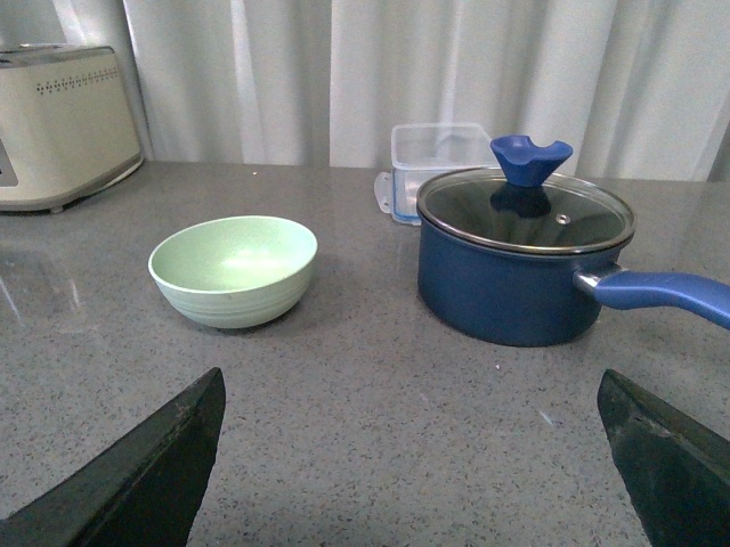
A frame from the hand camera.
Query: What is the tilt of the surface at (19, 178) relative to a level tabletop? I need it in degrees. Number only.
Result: 89
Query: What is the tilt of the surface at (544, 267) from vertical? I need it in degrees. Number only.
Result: 6
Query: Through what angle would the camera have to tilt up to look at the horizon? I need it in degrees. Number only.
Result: 30
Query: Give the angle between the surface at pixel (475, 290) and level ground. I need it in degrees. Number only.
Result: 84
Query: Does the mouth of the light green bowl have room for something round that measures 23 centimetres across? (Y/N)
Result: N
